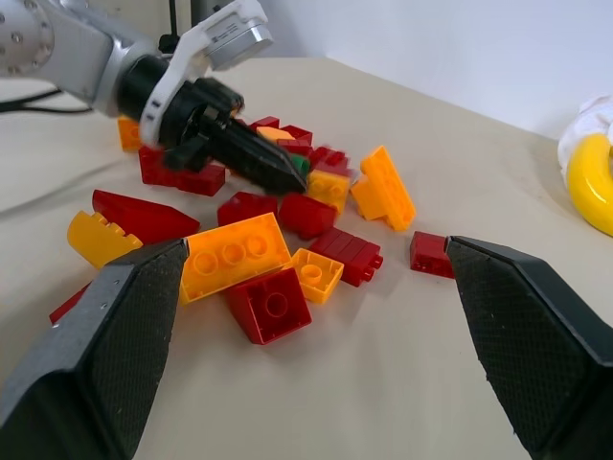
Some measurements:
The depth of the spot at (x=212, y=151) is 25.4 centimeters.
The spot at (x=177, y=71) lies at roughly 22.4 centimeters from the camera.
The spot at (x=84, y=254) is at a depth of 19.0 centimeters.
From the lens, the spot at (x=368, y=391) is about 17.9 centimeters away.
